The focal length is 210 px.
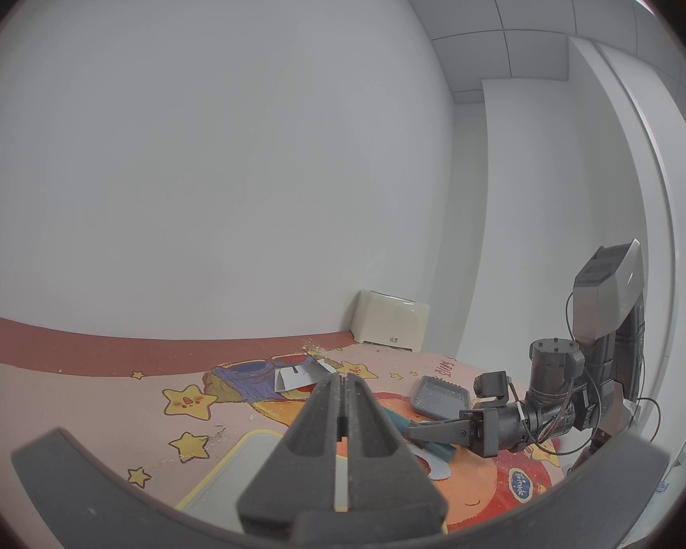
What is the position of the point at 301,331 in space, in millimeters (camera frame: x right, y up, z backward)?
(-112, -152, -528)

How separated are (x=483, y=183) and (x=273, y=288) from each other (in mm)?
1439

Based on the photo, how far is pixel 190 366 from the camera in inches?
9.41

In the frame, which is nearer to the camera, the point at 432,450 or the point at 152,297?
the point at 432,450

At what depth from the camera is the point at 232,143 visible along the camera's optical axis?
304 mm

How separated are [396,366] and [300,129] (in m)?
0.611

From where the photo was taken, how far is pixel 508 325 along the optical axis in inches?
39.52

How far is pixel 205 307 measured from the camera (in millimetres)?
327

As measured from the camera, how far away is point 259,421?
0.192 metres

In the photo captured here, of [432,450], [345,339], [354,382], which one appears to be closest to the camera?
[354,382]

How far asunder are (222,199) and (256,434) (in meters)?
0.358

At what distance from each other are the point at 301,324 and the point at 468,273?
1120 mm

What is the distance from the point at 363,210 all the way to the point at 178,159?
1.678 ft

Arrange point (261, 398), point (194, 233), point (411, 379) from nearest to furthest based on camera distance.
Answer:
point (261, 398), point (194, 233), point (411, 379)

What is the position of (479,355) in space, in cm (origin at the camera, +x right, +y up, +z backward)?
(85.1, -50.7, -108.6)

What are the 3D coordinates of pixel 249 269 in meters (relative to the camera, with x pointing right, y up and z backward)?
(-0.187, 0.011, -0.387)

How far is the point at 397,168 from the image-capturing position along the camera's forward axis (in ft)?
2.408

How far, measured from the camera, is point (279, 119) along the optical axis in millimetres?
358

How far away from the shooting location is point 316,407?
6.3 centimetres

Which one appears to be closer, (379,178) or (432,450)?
(432,450)

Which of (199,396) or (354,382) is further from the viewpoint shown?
(199,396)

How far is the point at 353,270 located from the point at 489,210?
1.084 m

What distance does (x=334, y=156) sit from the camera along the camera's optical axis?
499mm
